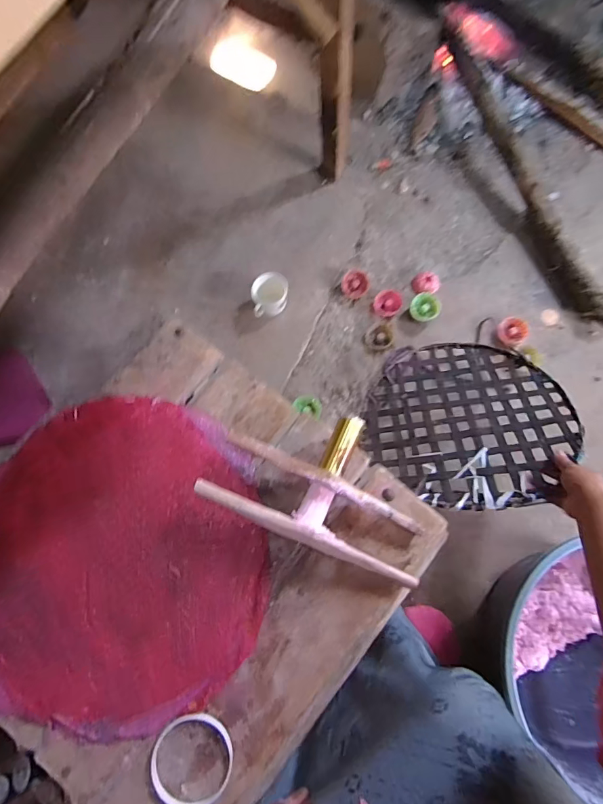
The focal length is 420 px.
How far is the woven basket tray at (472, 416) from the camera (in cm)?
81.0
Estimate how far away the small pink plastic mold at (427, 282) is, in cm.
98.8
